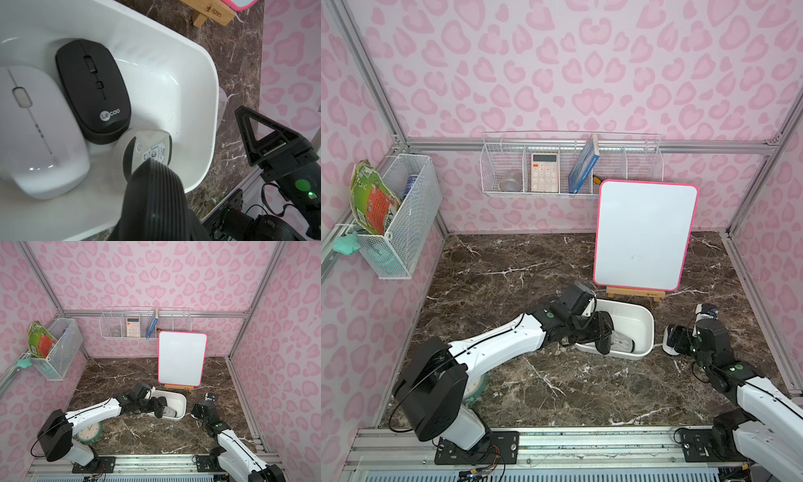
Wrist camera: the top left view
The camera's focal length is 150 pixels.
nearest pick (the black mouse at (93, 91), the pale upturned mouse at (149, 148)): The black mouse
the black mouse at (93, 91) breadth: 5.7 centimeters
